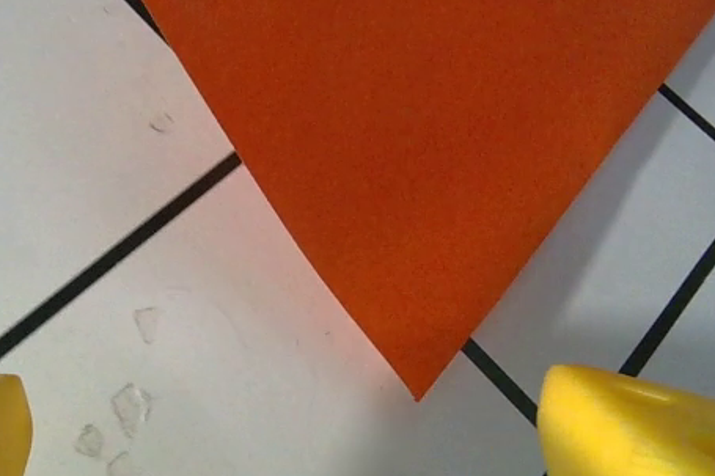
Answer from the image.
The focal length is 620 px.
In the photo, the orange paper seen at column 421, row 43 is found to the right of the gripper.
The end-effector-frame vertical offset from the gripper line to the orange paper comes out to 1.5 inches up.
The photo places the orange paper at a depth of 5.2 inches.
